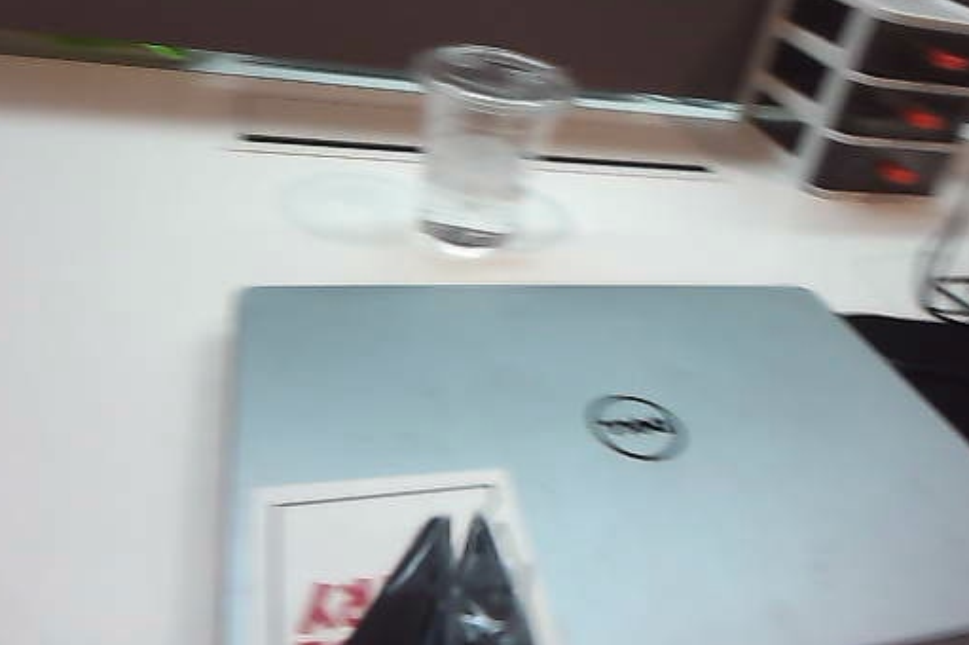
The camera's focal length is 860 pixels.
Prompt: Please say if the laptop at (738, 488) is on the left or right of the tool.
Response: right

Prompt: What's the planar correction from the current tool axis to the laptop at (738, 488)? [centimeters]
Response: 8.6 centimeters right and 18.4 centimeters down

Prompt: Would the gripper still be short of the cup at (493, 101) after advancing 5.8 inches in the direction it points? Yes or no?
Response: yes

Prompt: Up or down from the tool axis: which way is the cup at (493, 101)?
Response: down

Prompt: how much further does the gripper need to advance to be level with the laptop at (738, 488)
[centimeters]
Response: roughly 18.2 centimeters

